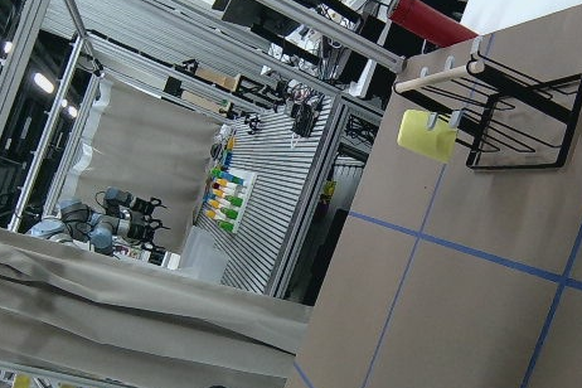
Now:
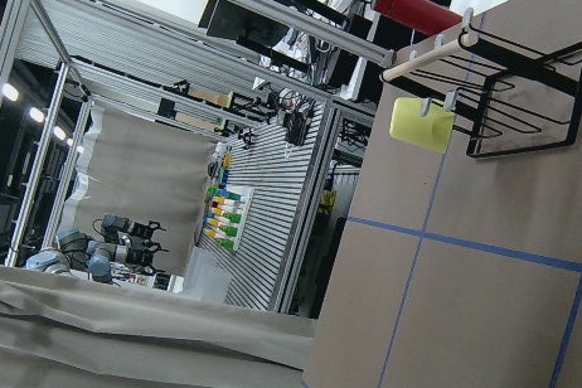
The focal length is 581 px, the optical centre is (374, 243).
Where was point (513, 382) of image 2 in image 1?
[491, 376]
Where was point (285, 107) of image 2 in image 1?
[293, 97]
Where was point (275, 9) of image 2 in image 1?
[291, 7]
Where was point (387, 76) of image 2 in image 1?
[399, 88]
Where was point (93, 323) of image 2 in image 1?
[97, 293]
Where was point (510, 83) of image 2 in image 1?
[511, 104]
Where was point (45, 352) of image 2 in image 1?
[48, 317]
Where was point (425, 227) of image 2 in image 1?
[422, 228]
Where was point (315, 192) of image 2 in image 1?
[318, 183]
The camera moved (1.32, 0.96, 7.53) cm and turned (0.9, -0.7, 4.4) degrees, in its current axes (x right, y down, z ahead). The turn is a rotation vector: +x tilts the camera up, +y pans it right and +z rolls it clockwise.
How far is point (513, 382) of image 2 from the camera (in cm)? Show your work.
In image 1: (491, 376)
Lens distortion: small
Corrected for the turn = (491, 376) rotated by (-0.9, 0.7, -4.4) degrees = (509, 376)
Disparity in y = 376 - 382 = -6 px, too small to triangulate
Depth by eye ≈ 70.1 cm
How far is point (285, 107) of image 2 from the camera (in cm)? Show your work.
In image 1: (293, 97)
Lens distortion: small
Corrected for the turn = (293, 97) rotated by (-0.9, 0.7, -4.4) degrees = (290, 113)
Disparity in y = 113 - 107 = 6 px, too small to triangulate
Depth by eye ≈ 244.4 cm
